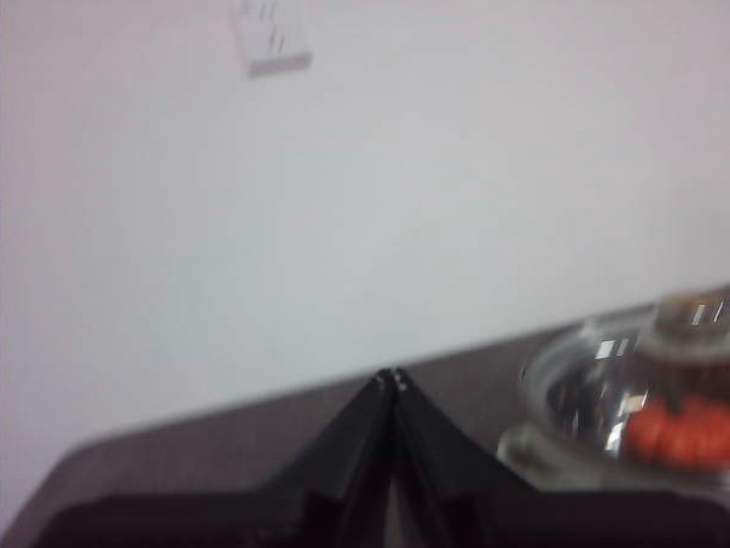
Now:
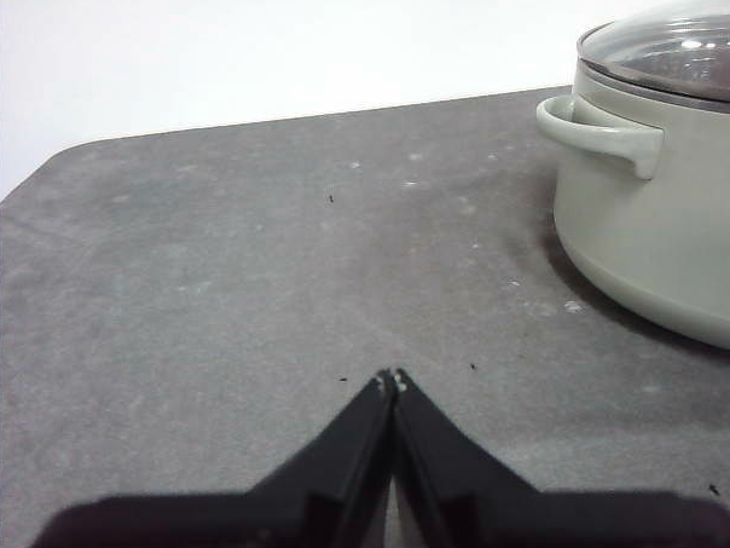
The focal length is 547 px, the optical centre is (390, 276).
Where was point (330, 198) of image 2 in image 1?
hidden
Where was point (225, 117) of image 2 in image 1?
[222, 401]
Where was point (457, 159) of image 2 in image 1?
hidden
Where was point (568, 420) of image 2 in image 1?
out of view
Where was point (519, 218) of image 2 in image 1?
hidden
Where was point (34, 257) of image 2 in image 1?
out of view
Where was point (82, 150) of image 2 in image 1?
[88, 454]
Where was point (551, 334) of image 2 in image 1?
out of view
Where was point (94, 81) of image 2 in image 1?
[103, 388]
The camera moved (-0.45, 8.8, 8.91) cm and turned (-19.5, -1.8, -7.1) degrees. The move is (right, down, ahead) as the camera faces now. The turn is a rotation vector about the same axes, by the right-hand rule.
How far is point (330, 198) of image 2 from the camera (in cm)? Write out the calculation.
In image 1: hidden, so can't triangulate
Estimated depth: about 52.4 cm
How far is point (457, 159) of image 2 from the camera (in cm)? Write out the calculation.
In image 1: hidden, so can't triangulate
Estimated depth: about 58.1 cm
